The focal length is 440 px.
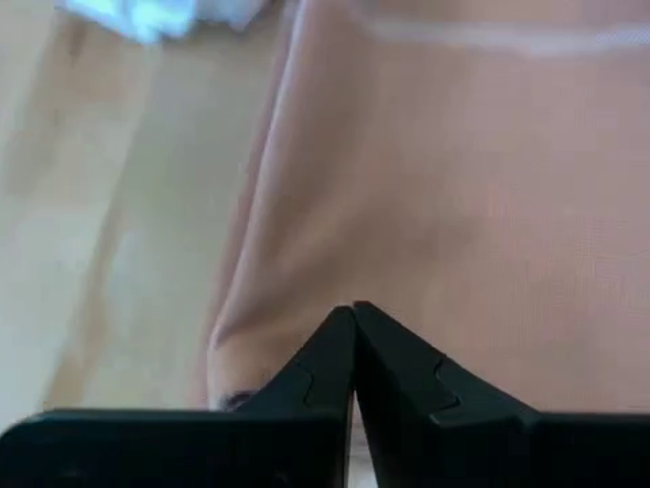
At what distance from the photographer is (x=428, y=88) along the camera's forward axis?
181 millimetres

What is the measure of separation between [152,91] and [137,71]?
0.037 feet

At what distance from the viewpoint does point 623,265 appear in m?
0.171

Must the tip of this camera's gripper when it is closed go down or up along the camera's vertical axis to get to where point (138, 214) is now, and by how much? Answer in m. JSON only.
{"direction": "up", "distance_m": 0.031}

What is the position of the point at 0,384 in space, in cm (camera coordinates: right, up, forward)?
(-11.0, -4.7, 14.4)

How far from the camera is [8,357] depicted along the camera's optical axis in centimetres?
14.6

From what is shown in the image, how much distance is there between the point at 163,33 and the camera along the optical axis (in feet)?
0.583

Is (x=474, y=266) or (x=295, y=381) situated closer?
(x=295, y=381)

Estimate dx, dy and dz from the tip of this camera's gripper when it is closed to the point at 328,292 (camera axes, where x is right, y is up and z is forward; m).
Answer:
(-0.007, 0.003, 0.049)

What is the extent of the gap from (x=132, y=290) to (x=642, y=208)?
20.0cm

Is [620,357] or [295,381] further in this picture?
[620,357]

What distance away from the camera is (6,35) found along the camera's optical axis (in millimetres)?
174

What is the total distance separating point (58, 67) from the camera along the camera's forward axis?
0.173 meters

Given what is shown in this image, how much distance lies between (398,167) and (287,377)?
0.123 metres

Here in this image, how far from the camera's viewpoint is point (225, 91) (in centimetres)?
17.7

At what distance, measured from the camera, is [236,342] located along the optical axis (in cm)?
14.9

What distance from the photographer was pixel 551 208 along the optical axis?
6.85 inches

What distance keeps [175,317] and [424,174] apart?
0.355ft

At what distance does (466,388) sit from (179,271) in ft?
0.395

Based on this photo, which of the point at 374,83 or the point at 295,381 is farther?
the point at 374,83

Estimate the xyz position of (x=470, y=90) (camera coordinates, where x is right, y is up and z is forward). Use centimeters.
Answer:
(6.0, 6.4, 18.3)

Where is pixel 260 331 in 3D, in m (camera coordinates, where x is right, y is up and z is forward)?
(-0.022, -0.030, 0.150)

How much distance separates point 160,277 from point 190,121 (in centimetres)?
6.3

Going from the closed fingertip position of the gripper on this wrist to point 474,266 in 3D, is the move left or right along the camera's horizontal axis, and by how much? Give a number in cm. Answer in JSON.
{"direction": "right", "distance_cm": 4.8}

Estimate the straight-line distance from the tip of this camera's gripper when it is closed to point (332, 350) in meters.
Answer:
0.033
